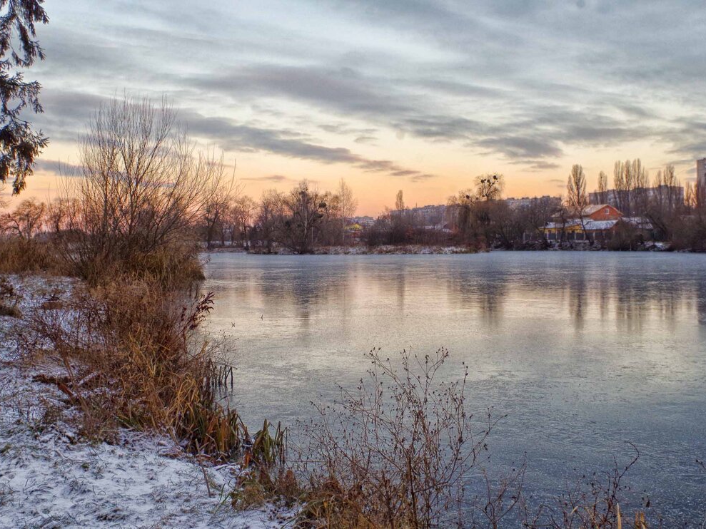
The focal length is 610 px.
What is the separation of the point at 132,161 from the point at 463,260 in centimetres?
2942

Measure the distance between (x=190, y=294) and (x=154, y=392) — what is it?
32.8 ft

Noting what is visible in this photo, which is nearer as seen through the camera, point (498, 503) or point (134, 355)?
point (498, 503)

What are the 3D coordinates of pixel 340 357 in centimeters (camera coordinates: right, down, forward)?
(-18, 135, 888)

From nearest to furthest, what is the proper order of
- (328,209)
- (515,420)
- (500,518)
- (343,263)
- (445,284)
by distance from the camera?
1. (500,518)
2. (515,420)
3. (445,284)
4. (343,263)
5. (328,209)

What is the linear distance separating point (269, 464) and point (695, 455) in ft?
11.3

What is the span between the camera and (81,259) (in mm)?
14458

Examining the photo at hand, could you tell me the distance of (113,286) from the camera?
28.4 feet

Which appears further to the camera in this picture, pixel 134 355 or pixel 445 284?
pixel 445 284

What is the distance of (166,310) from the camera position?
806cm

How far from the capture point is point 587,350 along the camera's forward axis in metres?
9.47

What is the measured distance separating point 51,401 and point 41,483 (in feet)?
5.12

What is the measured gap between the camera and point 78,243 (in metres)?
14.5

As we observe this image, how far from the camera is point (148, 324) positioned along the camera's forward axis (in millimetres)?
7303

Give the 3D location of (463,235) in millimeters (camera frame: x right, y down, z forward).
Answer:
(11560, -3035, 64621)

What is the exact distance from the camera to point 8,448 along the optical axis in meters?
4.23

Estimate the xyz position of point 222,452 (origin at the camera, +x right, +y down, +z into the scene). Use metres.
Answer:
(-1.03, 1.49, 4.79)

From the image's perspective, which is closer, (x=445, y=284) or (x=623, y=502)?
(x=623, y=502)

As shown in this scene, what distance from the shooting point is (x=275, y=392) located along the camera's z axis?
273 inches

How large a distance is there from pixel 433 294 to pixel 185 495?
14.3 metres

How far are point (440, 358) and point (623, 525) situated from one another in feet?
15.6

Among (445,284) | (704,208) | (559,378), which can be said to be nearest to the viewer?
(559,378)

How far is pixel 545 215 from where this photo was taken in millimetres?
73674
